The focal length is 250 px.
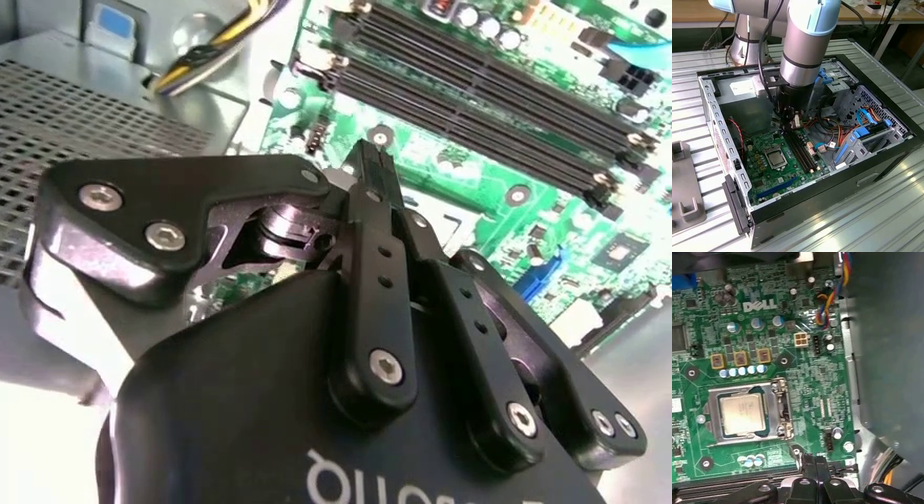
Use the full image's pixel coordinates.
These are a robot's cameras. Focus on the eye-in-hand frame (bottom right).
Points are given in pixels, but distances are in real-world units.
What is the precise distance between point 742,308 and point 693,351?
0.05m

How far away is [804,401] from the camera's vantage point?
0.20 m

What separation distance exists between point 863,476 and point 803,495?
0.431 ft

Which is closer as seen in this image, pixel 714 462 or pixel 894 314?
pixel 894 314

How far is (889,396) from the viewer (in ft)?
0.45

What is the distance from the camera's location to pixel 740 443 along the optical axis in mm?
202

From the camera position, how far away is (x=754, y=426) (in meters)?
0.20

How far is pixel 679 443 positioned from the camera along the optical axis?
20.2cm

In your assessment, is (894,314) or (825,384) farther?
(825,384)

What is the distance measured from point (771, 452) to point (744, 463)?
0.03 metres

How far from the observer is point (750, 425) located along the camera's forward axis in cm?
19.7

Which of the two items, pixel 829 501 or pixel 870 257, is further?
pixel 870 257

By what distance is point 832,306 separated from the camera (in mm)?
201

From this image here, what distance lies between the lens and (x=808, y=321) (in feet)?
0.66

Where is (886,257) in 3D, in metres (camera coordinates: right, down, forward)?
(0.043, -0.058, 0.118)

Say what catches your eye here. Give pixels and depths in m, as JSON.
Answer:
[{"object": "cpu", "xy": [742, 413], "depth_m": 0.197}]

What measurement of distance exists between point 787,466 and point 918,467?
0.12m

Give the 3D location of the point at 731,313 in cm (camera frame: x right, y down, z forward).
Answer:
(-5.4, -5.2, 20.1)
